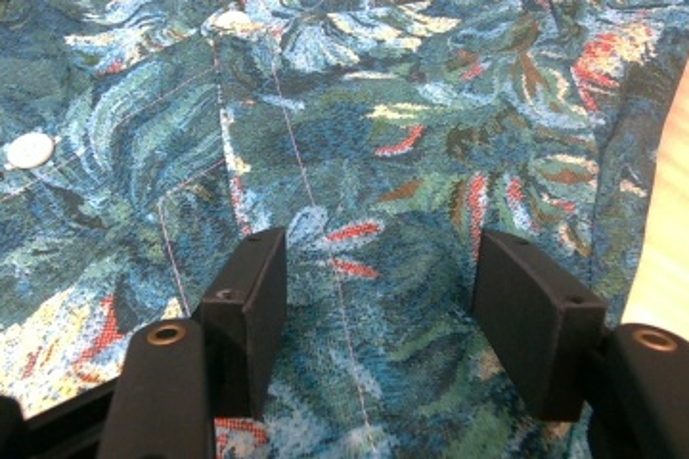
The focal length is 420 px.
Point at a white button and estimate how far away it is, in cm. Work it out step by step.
Position in the image: (29, 150)
Edges: (4, 151), (52, 151)
Size in pixels = 52 − 4 = 48 px
Real size ≈ 1.4 cm
Distance = focal length × real size ÷ size in pixels = 420 × 1.4 ÷ 48 = 12.2 cm
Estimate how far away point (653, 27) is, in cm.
14.1
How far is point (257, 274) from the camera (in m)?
0.073
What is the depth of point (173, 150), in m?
0.112
